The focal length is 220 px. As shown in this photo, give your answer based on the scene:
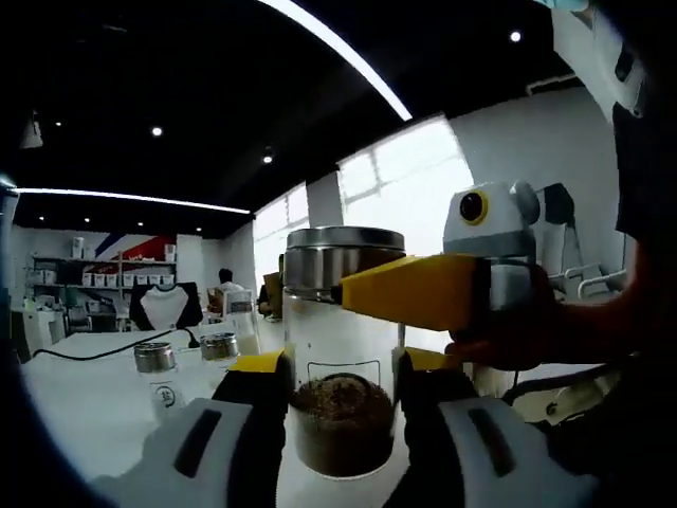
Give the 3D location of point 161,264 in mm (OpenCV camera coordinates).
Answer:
(-3972, 242, 3563)

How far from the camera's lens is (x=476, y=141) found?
194.0cm

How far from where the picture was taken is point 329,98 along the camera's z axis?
2.112 meters

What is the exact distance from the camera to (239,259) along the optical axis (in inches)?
181.10

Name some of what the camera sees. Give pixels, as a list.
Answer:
- white table (94, 403)
- black cable (108, 354)
- clear glass seasoning bottle (345, 413)

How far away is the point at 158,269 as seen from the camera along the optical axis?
11.550ft

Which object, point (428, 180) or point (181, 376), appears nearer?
point (181, 376)

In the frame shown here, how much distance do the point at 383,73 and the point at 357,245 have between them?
2611 mm

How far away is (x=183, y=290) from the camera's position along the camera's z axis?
3.287ft

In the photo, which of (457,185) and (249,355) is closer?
(249,355)

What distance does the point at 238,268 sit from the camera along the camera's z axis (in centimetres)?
461.7

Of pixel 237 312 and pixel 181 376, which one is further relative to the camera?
pixel 237 312

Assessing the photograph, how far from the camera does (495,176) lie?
1832mm

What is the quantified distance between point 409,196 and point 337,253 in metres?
2.596

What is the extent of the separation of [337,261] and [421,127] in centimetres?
295.4

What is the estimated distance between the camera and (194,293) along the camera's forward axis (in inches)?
40.25

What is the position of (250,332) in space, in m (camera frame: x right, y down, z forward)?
(-0.197, 0.164, 0.406)

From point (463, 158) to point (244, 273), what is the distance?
448.1cm
